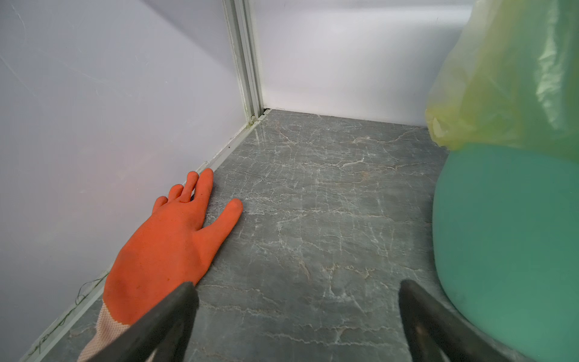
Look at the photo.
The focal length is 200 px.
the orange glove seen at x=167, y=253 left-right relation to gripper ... left
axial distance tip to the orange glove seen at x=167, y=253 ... 9 cm
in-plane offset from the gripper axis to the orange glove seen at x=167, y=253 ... left by 12 cm, down by 6 cm
